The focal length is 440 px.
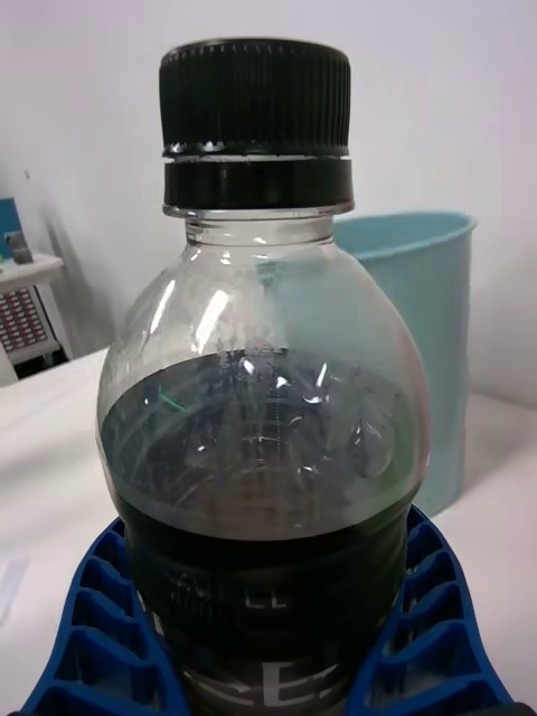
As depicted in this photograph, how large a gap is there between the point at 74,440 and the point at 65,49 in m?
1.012

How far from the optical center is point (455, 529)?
337 mm

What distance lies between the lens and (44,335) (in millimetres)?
3056

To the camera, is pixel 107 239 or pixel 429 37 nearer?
pixel 429 37

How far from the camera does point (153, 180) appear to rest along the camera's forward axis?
958mm

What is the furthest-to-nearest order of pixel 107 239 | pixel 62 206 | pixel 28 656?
pixel 62 206 → pixel 107 239 → pixel 28 656

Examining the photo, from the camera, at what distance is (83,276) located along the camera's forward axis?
6.023ft

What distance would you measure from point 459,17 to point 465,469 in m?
0.392

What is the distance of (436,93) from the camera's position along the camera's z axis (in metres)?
0.410

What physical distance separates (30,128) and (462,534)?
73.33 inches

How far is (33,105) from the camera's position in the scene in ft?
4.703

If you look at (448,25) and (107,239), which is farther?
(107,239)

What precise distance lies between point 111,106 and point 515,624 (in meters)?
1.138

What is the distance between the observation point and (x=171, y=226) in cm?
97.9

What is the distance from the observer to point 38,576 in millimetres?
369

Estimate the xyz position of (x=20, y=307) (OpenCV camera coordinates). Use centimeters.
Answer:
(-163.0, -36.4, 292.7)

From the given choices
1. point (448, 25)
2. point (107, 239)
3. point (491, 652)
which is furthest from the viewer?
point (107, 239)

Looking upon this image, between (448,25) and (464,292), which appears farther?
(448,25)

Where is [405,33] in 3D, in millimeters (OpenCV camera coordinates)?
(134, -310, 410)

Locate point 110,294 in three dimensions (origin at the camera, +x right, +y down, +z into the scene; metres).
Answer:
(-0.562, -0.244, 1.609)

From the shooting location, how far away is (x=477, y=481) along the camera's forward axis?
379 mm

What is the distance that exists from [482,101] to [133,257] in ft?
3.423

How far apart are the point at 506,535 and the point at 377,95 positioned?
43.5 cm
